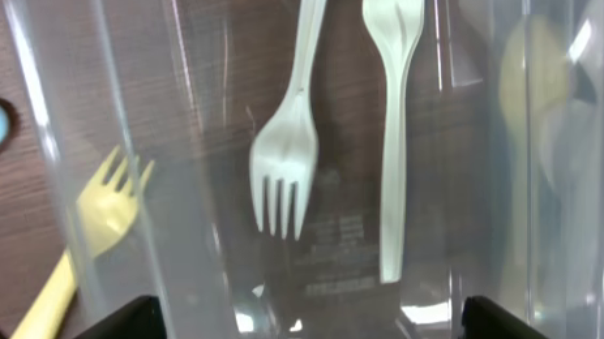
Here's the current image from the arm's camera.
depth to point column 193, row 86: 7.5 inches
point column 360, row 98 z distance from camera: 7.5 inches
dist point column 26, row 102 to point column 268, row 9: 4.6 inches
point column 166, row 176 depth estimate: 7.9 inches
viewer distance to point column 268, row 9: 7.2 inches
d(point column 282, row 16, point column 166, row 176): 3.6 inches
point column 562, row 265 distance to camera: 8.1 inches
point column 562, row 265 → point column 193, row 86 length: 7.8 inches
